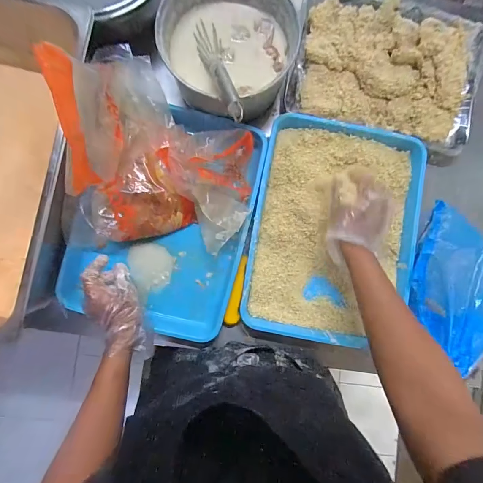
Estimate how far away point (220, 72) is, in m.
0.481
